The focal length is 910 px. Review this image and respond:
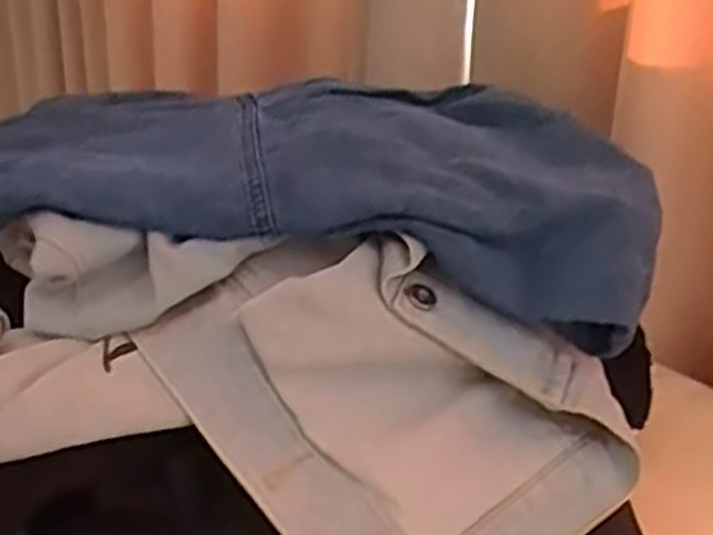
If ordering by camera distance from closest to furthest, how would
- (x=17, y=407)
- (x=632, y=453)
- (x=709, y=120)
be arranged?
(x=17, y=407) → (x=632, y=453) → (x=709, y=120)

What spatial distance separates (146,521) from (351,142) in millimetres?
241

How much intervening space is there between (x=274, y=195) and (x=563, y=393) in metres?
0.189

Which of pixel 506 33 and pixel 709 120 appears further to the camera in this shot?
pixel 506 33

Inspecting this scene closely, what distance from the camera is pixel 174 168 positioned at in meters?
0.539

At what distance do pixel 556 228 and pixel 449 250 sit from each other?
0.201ft

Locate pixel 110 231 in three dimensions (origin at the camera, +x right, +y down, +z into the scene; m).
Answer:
(-0.132, -0.020, 0.487)

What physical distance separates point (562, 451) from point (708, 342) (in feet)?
0.995

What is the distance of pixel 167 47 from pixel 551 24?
47.9 cm

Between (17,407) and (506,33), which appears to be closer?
(17,407)

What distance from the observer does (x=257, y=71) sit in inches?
41.01

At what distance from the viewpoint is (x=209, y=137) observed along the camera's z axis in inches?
22.48

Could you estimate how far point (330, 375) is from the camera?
482mm

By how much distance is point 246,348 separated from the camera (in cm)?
48.7

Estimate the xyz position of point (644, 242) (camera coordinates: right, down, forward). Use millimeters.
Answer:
(153, -13, 493)

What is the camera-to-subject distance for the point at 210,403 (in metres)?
0.472

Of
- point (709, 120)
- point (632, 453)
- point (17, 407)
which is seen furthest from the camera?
point (709, 120)

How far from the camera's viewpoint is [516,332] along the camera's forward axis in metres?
0.510

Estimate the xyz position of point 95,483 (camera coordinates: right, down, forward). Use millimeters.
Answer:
(-131, 108, 454)

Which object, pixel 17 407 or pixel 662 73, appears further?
pixel 662 73

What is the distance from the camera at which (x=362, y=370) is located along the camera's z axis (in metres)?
0.486

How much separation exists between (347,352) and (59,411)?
150mm

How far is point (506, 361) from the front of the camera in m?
0.495
